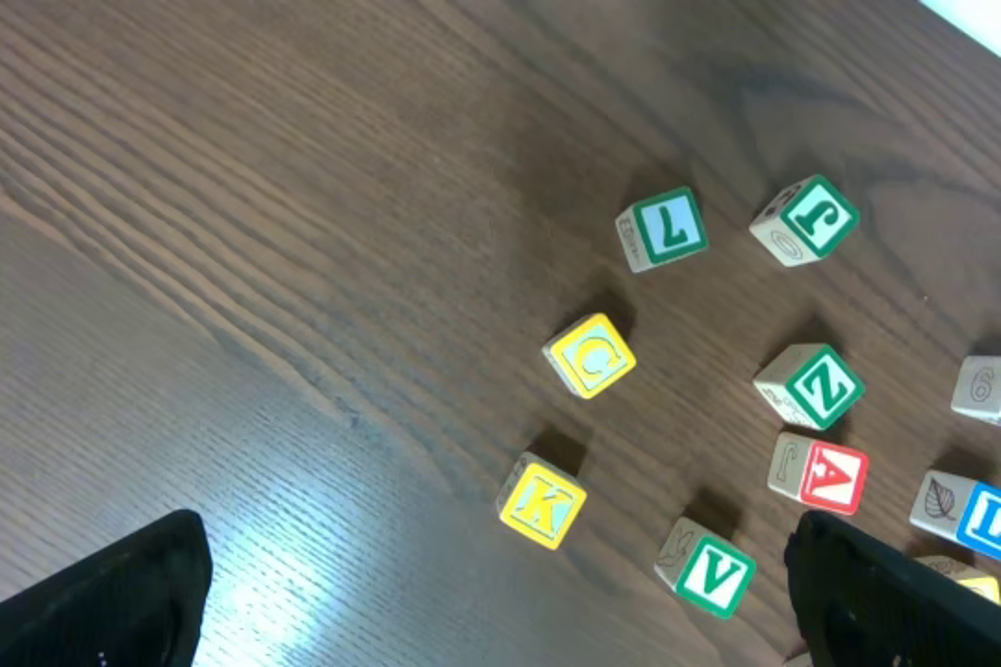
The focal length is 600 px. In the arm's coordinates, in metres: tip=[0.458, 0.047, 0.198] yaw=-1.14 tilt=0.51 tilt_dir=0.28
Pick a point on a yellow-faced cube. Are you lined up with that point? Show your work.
Yellow-faced cube: pixel (590, 354)
Spot straight below the gripper: (457, 423)
Offset right in the image ≈ 0.059 m
Offset up in the image ≈ 0.033 m
Image right, in the arm's axes = (cos(yaw), sin(yaw)) = (cos(-1.14), sin(-1.14)) = (0.418, -0.909)
Image up, in the arm's axes = (-sin(yaw), cos(yaw)) = (0.909, 0.418)
Move = offset right × image right + offset up × image up = 0.059 × (0.418, -0.909) + 0.033 × (0.909, 0.418) = (0.055, -0.040) m
Target = tip + move = (0.458, 0.047) + (0.055, -0.040) = (0.513, 0.007) m
Length of the move = √(0.055² + (-0.040)²) = 0.068 m
Lined up (within 0.02 m)? 0.068 ≥ 0.02, so no
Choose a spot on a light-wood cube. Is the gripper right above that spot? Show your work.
Light-wood cube: pixel (809, 382)
Spot straight below the gripper: (457, 423)
Offset right in the image ≈ 0.164 m
Offset up in the image ≈ 0.021 m
Image right, in the arm's axes = (cos(yaw), sin(yaw)) = (cos(-1.14), sin(-1.14)) = (0.418, -0.909)
Image up, in the arm's axes = (-sin(yaw), cos(yaw)) = (0.909, 0.418)
Move = offset right × image right + offset up × image up = 0.164 × (0.418, -0.909) + 0.021 × (0.909, 0.418) = (0.088, -0.140) m
Target = tip + move = (0.458, 0.047) + (0.088, -0.140) = (0.546, -0.093) m
Length of the move = √(0.088² + (-0.140)²) = 0.165 m
Lined up (within 0.02 m)? 0.165 ≥ 0.02, so no
